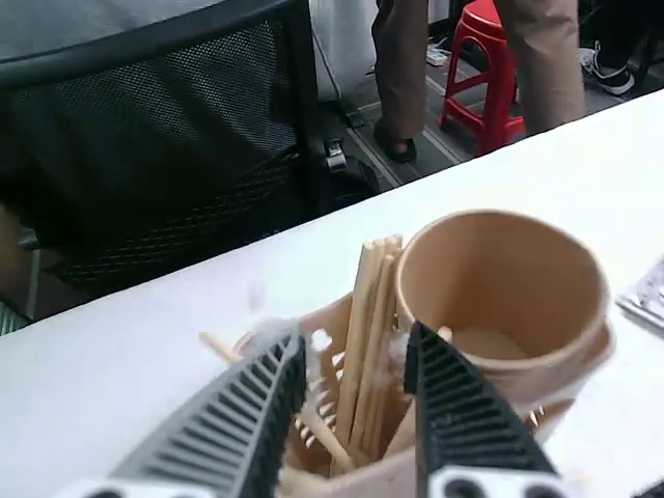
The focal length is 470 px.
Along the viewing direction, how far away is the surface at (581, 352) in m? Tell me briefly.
0.158 m.
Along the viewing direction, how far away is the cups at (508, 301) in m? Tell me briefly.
0.223 m.
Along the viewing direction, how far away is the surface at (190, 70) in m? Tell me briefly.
0.532 m.
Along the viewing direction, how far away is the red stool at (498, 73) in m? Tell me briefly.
1.576 m.
